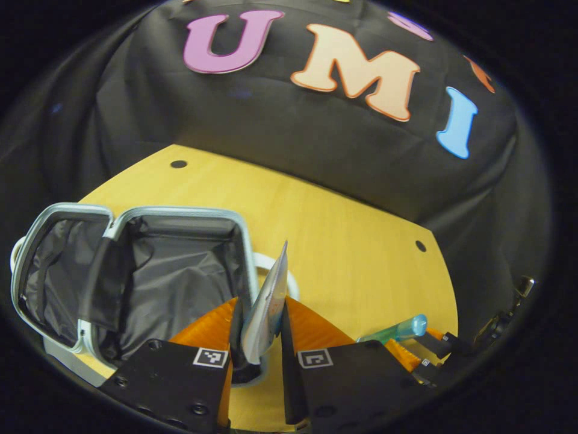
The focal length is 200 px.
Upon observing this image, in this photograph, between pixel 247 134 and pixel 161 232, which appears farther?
pixel 247 134

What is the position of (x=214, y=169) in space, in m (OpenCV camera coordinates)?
(-0.214, -0.161, 0.517)

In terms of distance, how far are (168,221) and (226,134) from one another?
0.379 meters

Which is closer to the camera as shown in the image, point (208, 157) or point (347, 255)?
point (347, 255)

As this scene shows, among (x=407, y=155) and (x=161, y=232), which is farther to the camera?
(x=407, y=155)

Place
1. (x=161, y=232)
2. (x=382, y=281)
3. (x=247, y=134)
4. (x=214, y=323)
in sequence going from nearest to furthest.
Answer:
(x=214, y=323), (x=161, y=232), (x=382, y=281), (x=247, y=134)

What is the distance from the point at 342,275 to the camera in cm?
37.0

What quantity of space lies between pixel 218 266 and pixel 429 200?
2.026 ft

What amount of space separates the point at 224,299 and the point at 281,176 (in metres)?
0.439

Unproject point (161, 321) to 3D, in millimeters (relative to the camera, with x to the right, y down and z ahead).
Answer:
(-165, 160, 179)

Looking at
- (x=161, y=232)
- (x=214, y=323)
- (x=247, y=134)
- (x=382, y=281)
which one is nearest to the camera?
(x=214, y=323)

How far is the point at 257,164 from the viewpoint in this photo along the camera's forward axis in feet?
1.918

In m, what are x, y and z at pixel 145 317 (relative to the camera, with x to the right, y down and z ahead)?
(-0.191, 0.158, 0.173)

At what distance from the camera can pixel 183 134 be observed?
1.702 ft

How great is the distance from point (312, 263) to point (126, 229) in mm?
350

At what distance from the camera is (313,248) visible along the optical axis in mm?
402

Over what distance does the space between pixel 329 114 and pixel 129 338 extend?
655 millimetres

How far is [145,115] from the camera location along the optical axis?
45.7 cm

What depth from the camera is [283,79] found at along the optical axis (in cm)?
36.8

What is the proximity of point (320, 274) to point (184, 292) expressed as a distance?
247 millimetres

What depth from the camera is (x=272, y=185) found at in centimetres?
52.8

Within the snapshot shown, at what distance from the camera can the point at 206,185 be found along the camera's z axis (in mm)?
451

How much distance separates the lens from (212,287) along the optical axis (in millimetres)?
247
